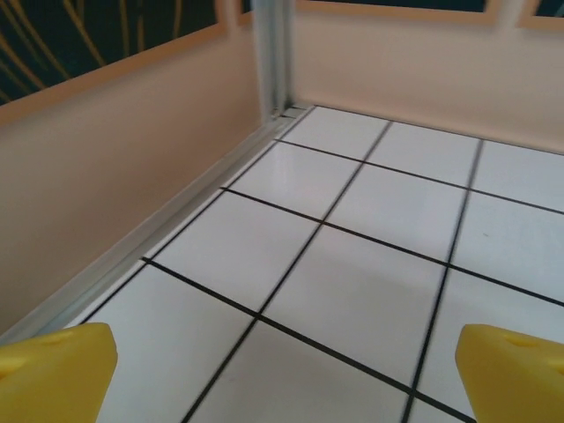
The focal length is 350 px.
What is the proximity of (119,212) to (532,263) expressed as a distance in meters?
0.339

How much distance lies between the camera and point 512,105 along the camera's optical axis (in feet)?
1.232

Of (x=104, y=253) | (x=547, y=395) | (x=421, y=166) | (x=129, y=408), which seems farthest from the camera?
(x=421, y=166)

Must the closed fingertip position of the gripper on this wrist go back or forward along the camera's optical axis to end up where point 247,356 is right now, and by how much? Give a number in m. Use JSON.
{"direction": "forward", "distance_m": 0.112}

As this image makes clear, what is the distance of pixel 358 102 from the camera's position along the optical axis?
46.6 cm

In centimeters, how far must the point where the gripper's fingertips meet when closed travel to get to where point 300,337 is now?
12.8

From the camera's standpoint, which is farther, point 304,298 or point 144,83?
point 144,83

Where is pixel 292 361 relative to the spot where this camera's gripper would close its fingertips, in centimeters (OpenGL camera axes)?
(0.5, -5.2, -10.9)

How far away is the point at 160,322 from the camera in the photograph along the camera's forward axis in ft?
0.742

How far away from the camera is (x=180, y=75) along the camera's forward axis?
344 millimetres

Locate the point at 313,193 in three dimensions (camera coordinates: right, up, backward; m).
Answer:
(0.030, 0.018, -0.320)

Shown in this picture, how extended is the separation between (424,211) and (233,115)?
258 millimetres

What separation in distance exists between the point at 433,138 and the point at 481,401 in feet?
1.139

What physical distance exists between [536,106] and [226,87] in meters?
0.339

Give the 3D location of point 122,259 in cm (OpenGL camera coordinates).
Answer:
(-12.2, -3.5, -26.8)

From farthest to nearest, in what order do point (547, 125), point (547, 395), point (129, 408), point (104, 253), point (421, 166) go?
1. point (547, 125)
2. point (421, 166)
3. point (104, 253)
4. point (129, 408)
5. point (547, 395)

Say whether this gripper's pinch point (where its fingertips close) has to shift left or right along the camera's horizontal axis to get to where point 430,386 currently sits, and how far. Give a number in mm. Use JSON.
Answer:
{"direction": "right", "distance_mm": 80}

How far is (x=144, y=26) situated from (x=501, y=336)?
1.106 ft

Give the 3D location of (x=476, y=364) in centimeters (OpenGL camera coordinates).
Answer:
(4.8, -3.7, -8.5)

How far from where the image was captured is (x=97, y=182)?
0.291 m

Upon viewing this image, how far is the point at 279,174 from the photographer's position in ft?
1.131

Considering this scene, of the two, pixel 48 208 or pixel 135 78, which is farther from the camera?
pixel 135 78

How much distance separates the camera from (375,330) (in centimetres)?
21.4

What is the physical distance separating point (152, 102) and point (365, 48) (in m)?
0.262

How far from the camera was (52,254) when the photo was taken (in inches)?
10.72

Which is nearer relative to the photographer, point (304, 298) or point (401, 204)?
point (304, 298)

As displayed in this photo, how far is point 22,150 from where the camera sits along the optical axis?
0.779 feet
